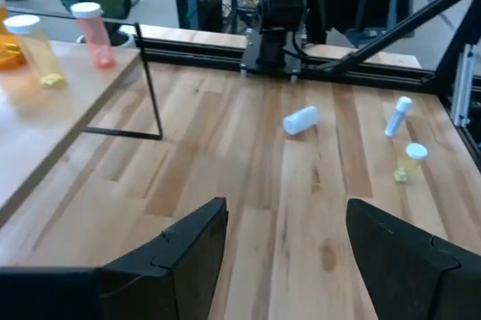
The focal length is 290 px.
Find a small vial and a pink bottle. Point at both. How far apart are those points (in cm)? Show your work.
Small vial: at (416, 150), depth ≈ 39.4 cm
Pink bottle: at (97, 44), depth ≈ 31.2 cm
Difference in the image plane ≈ 40.6 cm
Depth difference = 39.4 − 31.2 = 8.2 cm
Straight-line distance = √(difference in the image plane² + depth difference²) = √(40.6² + 8.2²) = 41.4 cm
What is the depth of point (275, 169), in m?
0.44
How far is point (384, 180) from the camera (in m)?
0.44
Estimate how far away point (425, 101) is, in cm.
60.1
